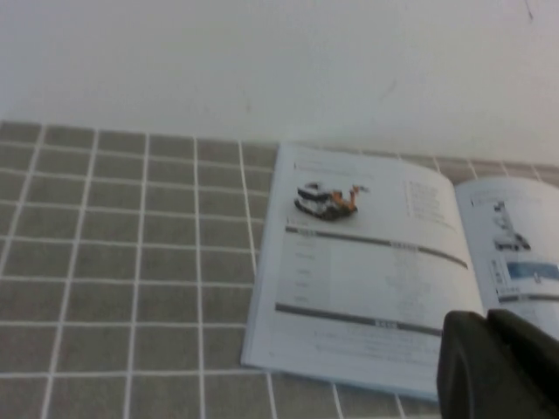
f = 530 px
[INFO] the point at (x=144, y=296) camera depth: 42.9 centimeters
[INFO] the point at (x=283, y=297) depth (from camera): 46.3 centimeters
[INFO] book in frame: YES
